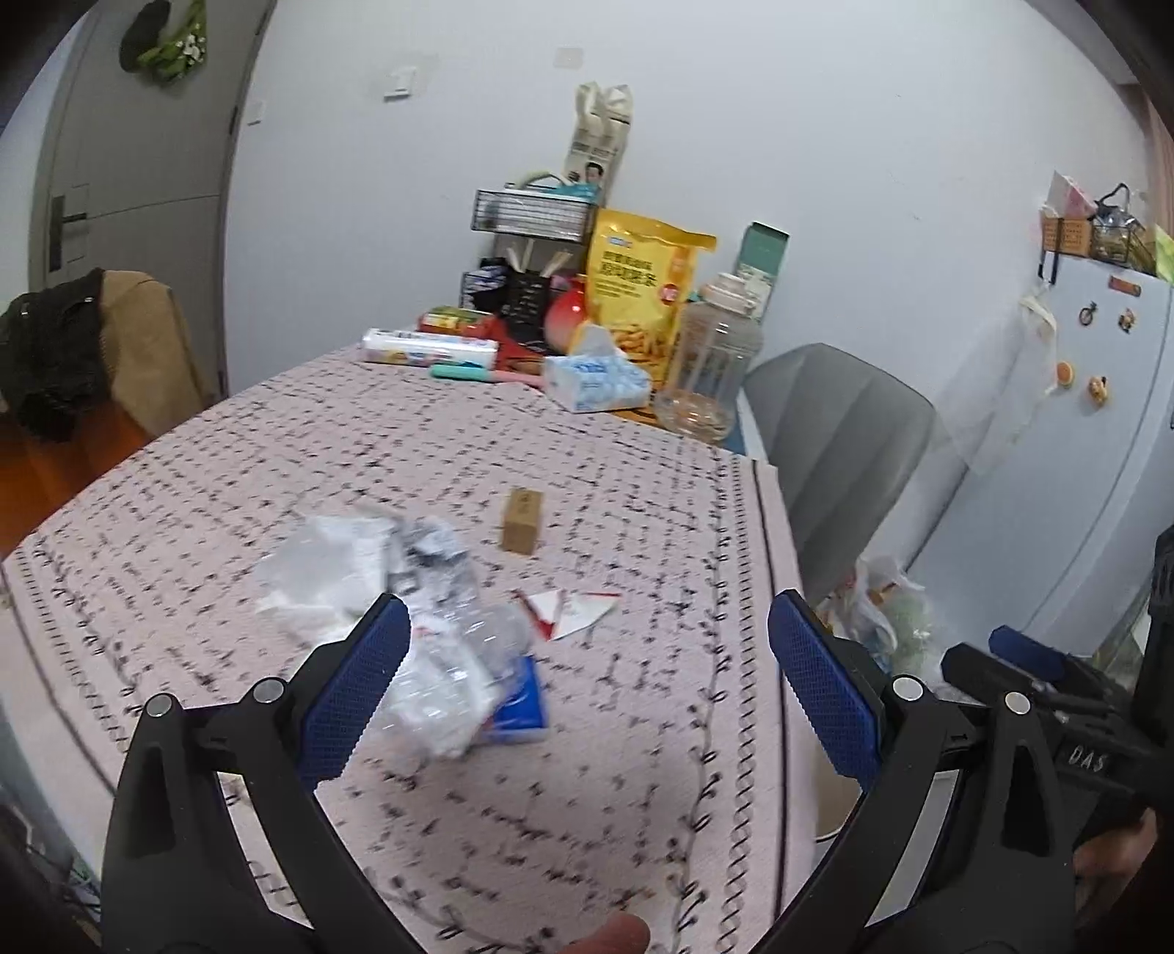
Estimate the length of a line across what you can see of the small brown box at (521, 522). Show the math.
Actual span ≈ 5.2 cm
Endpoints: (515, 552), (528, 489)
Span in the image = √((528 − 515)² + (552 − 489)²) = 64 px
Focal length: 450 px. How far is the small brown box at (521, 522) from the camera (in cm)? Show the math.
Distance = focal length × actual span / span in the image = 450 × 5.2 / 64 = 36.6 cm
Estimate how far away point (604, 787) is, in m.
0.200
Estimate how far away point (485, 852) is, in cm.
15.5
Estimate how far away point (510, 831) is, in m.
0.168
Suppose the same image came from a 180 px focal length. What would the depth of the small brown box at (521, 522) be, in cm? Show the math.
Distance = focal length × actual span / span in the image = 180 × 5.2 / 64 = 14.6 cm
